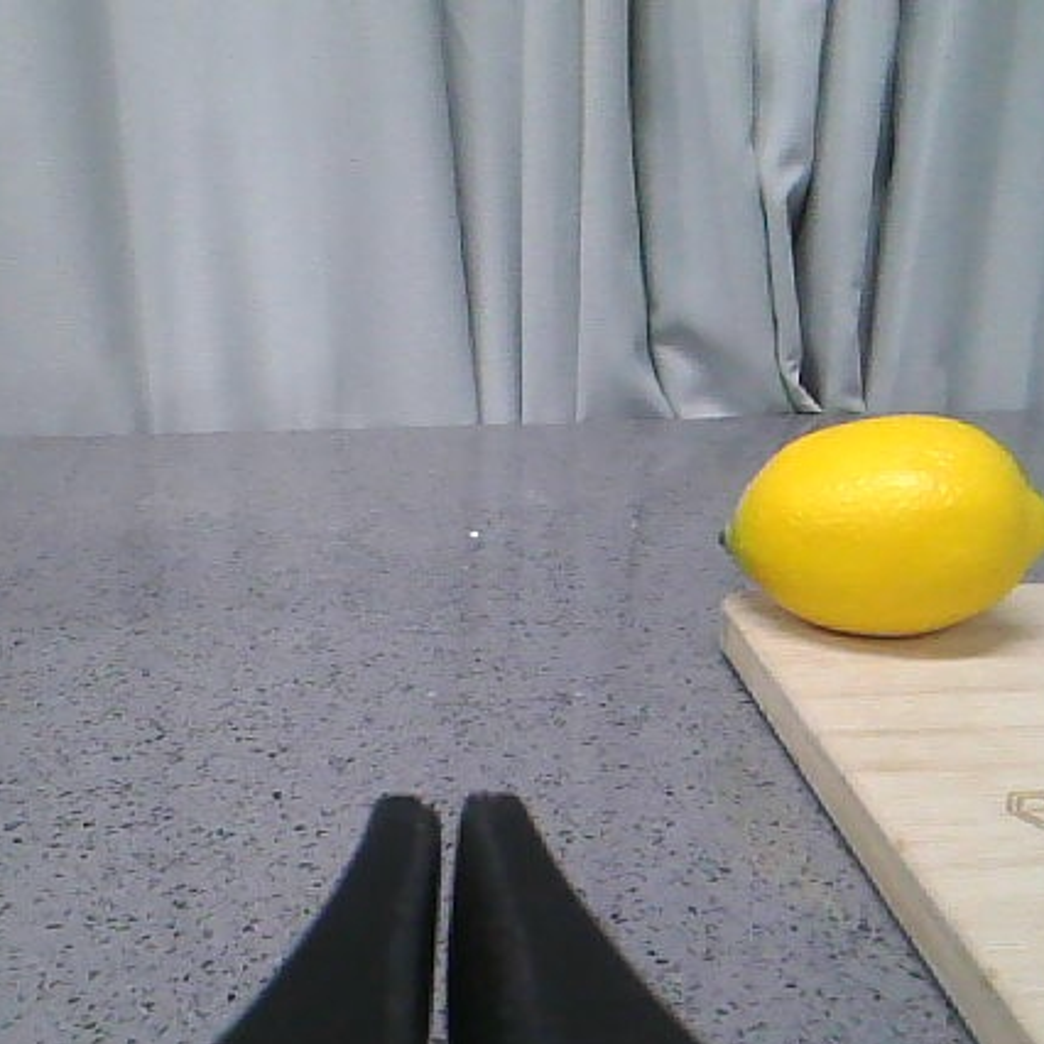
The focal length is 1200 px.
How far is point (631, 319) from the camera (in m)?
0.706
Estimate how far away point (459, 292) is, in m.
0.704
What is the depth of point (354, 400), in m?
0.713
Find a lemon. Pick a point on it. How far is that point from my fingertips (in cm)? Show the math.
Where the fingertips would meet: at (445, 882), depth ≈ 11.6 cm
Lemon: at (890, 523), depth ≈ 34.3 cm
Ahead = object depth - fingertip depth = 34.3 - 11.6 = 22.7 cm
Right of the fingertips ≈ 12.5 cm
Down from the fingertips ≈ -3.7 cm
Total distance = √(ahead² + right² + down²) = √(22.7² + 12.5² + (-3.7)²) = 26.2 cm
